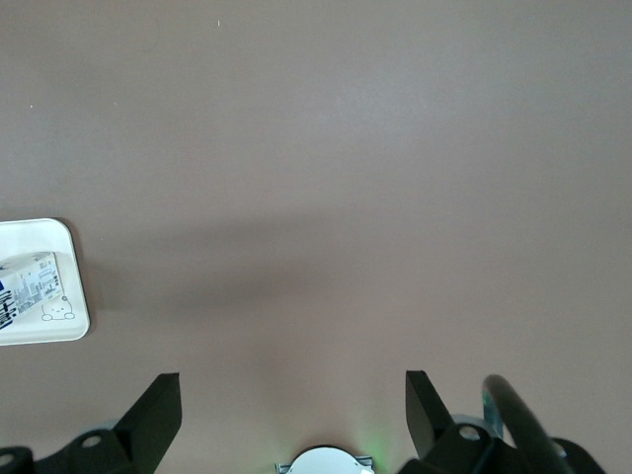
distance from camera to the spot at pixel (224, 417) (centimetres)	71.6
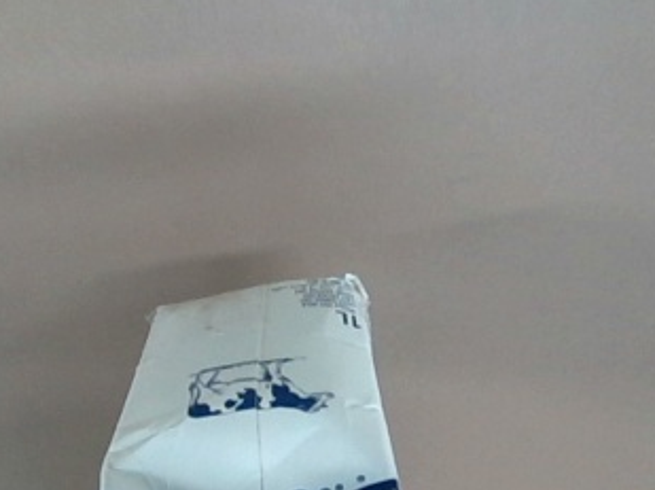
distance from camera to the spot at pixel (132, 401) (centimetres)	23.0
